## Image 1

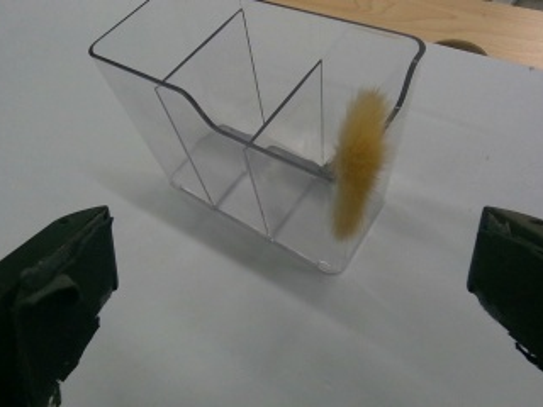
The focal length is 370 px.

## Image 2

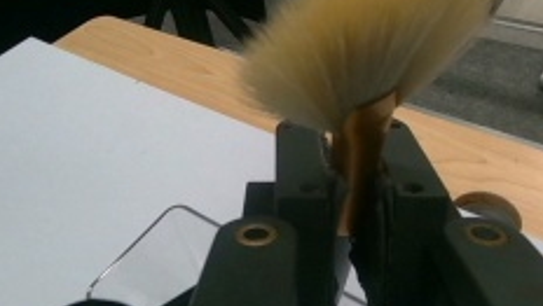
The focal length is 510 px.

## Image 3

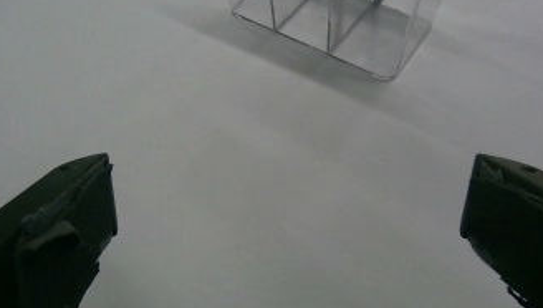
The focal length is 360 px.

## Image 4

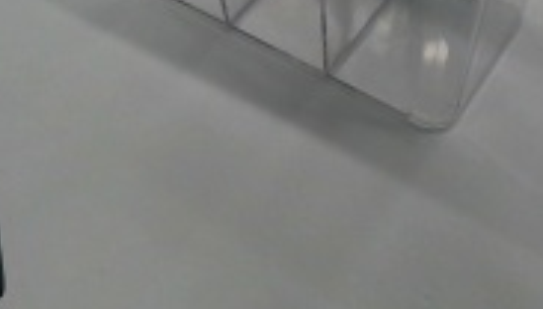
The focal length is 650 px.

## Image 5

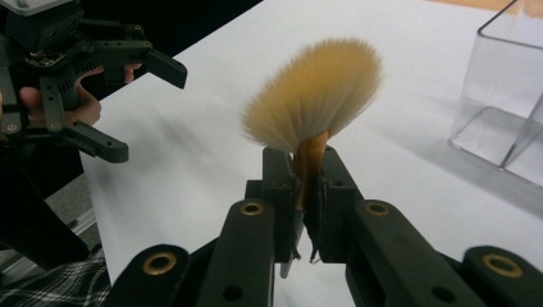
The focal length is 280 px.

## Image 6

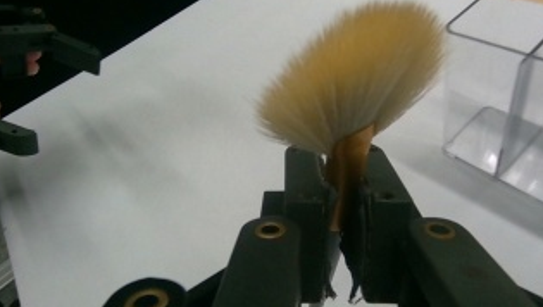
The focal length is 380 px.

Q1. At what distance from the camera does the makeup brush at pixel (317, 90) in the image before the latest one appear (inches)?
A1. 3.0

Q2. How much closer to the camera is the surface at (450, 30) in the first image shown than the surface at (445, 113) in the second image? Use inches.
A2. 38.8

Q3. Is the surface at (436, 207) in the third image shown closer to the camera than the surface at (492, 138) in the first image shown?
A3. Yes

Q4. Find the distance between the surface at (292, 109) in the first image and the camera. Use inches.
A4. 6.4

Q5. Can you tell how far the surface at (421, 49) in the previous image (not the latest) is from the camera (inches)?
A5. 12.6

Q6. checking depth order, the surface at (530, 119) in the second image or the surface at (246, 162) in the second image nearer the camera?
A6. surface at (246, 162) in the second image

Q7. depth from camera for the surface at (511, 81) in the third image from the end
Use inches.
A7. 8.2

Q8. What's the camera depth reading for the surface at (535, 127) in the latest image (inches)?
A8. 7.2

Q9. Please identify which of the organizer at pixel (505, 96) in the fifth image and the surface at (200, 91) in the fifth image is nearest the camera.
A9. organizer at pixel (505, 96) in the fifth image

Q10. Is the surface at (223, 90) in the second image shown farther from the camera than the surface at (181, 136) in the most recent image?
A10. Yes

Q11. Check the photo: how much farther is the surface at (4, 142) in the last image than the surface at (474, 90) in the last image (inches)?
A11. 2.0

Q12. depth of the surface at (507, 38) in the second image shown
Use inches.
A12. 58.6

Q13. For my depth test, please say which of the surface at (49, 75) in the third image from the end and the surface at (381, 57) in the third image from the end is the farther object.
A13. surface at (49, 75) in the third image from the end

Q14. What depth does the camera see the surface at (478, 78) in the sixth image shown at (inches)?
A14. 7.6

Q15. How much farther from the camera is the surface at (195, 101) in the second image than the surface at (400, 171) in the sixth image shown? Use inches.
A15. 9.8

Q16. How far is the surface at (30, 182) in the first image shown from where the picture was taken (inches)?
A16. 10.2

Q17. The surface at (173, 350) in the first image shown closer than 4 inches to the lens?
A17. No

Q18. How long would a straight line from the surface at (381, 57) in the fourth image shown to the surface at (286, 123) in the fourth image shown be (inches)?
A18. 1.5

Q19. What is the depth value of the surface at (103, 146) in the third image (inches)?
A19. 8.4

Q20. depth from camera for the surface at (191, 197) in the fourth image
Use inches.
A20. 7.8

